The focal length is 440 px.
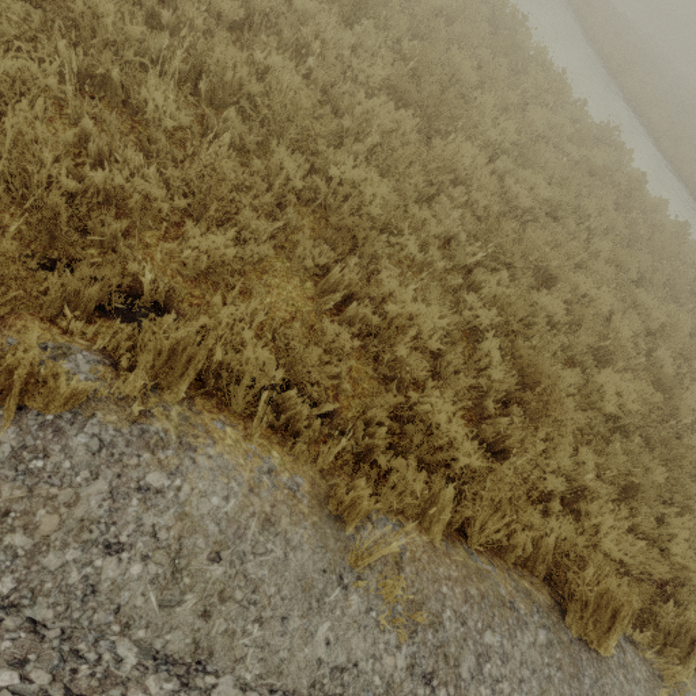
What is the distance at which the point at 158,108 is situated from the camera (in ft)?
12.2

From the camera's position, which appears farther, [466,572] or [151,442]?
[466,572]

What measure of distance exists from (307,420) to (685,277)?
1130cm

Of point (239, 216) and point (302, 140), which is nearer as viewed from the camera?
point (239, 216)

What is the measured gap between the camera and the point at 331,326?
3620 millimetres

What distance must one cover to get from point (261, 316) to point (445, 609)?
8.07 feet

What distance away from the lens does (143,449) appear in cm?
232

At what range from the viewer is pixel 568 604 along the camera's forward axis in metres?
3.54

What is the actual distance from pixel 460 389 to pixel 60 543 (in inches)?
136

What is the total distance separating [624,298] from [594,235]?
136cm

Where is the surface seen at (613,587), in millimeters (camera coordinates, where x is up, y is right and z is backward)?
(-2017, 2224, -3571)

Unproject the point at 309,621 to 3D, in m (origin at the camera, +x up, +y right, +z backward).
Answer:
(-1.52, -0.21, -2.35)

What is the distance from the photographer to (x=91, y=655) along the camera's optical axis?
178 centimetres

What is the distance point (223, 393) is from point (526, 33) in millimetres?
12482

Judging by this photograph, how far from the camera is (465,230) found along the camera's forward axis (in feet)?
19.9

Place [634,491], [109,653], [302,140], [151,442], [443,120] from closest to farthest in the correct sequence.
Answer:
[109,653] → [151,442] → [302,140] → [634,491] → [443,120]

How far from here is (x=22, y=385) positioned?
6.33 feet

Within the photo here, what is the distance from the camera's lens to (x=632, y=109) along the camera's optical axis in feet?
66.0

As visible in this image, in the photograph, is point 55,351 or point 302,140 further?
point 302,140

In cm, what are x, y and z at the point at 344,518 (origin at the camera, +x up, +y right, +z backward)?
(-113, -2, -283)

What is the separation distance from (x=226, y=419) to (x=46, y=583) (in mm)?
1320

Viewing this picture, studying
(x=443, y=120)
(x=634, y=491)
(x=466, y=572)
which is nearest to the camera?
(x=466, y=572)

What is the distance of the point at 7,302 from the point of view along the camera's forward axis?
2.34 m
